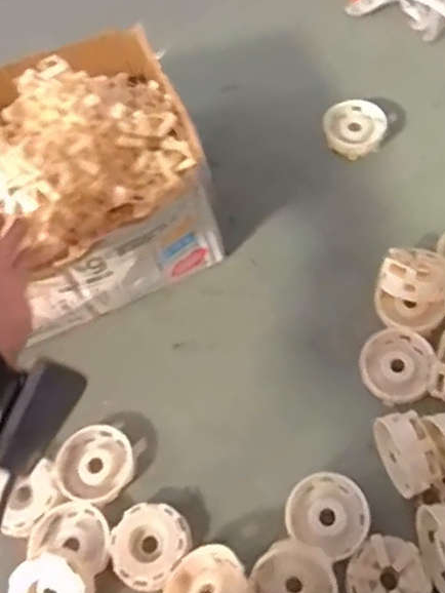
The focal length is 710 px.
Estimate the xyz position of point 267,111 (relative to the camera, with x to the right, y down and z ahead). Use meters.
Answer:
(0.055, -0.230, 0.861)

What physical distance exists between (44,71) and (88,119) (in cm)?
5.8

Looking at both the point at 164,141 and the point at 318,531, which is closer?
the point at 318,531

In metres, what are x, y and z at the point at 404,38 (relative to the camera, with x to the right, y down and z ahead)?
(0.236, -0.335, 0.881)

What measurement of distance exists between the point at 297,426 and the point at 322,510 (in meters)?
0.085

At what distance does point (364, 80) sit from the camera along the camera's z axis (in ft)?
2.817

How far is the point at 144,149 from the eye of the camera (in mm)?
670

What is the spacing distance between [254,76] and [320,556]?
58.3 centimetres

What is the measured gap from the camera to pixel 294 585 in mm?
580

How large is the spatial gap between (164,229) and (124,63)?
20.0 centimetres

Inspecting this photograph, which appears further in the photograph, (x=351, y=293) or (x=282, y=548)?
(x=351, y=293)

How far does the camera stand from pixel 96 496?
0.660 m

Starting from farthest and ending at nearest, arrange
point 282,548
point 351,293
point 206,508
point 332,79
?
point 332,79
point 351,293
point 206,508
point 282,548

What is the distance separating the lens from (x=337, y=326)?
0.705 m

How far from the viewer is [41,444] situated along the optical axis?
448 millimetres

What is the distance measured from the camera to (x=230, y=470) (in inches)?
26.08

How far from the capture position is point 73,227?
26.25 inches

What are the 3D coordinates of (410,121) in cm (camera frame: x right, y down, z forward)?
(22.6, -21.0, 82.3)

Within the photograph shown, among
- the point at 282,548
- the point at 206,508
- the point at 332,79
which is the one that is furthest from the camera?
the point at 332,79

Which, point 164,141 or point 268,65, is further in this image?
point 268,65

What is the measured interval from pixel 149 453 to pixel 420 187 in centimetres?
40.6

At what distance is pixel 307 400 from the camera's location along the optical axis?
67.8 cm

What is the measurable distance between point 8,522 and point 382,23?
72.2cm
